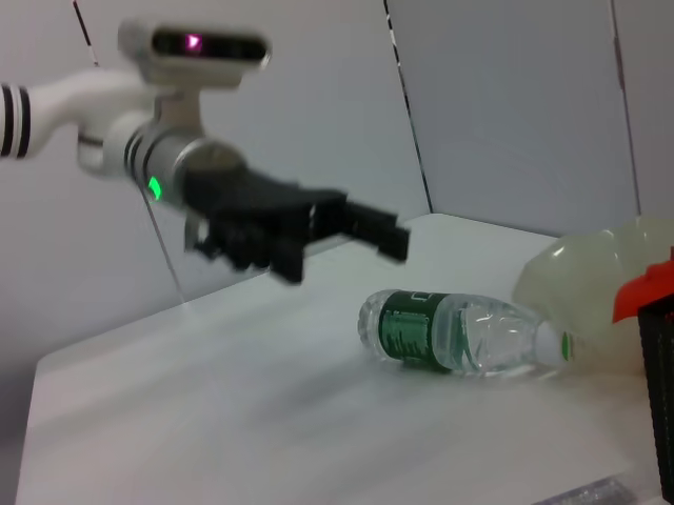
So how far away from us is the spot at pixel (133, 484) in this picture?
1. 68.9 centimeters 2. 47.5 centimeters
2
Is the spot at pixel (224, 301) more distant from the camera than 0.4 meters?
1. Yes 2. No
1
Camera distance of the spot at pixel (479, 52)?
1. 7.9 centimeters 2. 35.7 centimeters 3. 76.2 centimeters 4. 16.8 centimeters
3
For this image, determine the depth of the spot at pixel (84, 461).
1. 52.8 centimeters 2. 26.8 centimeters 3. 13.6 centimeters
1
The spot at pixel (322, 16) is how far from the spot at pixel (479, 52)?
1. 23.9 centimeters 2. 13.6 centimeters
1
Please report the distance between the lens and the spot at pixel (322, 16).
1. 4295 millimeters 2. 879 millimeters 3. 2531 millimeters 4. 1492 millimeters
2
